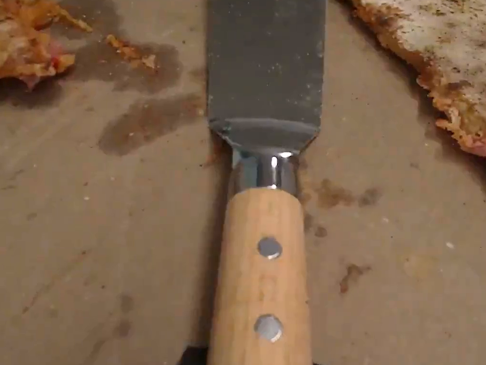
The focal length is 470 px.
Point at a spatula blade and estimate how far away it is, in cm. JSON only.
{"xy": [265, 44], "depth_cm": 16.3}
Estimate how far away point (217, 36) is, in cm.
16.4
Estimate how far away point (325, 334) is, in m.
0.121
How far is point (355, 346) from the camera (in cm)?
11.9
